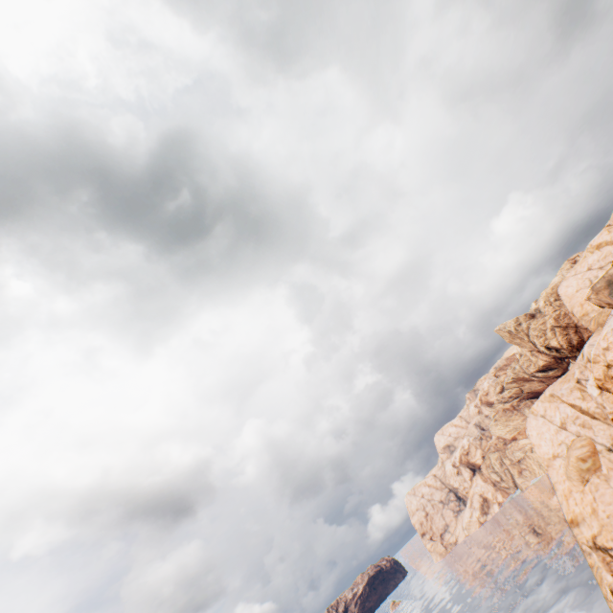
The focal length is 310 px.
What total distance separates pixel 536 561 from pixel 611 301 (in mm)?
61594

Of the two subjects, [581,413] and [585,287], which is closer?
[581,413]

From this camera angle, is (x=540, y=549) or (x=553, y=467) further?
(x=540, y=549)

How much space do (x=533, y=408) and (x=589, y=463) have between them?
9473 mm

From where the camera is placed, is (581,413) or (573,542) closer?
(581,413)

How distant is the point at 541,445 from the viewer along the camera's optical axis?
43812mm

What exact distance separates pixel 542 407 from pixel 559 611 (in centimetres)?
2920

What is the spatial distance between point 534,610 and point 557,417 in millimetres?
34417

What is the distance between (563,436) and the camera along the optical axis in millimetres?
40781

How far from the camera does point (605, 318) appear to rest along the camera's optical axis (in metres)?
34.0

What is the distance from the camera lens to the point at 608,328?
78.9 feet

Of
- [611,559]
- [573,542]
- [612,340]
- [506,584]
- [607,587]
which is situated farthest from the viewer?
[506,584]

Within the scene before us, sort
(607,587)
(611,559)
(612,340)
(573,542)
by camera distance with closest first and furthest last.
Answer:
(612,340)
(607,587)
(611,559)
(573,542)

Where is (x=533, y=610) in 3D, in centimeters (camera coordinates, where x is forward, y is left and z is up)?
(4941, -3651, -4902)

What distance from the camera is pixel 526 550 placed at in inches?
2813

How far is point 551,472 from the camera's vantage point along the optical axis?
42.5m

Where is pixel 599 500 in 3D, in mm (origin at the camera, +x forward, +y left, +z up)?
(36688, -35025, -23216)

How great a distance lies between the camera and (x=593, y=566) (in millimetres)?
35062

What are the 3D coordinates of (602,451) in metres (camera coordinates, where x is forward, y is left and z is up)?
(36.34, -35.15, -17.21)

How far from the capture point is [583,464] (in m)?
37.7

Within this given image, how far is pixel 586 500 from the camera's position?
38.0 meters

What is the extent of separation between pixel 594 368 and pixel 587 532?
27796mm

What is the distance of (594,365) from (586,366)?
13.3 m
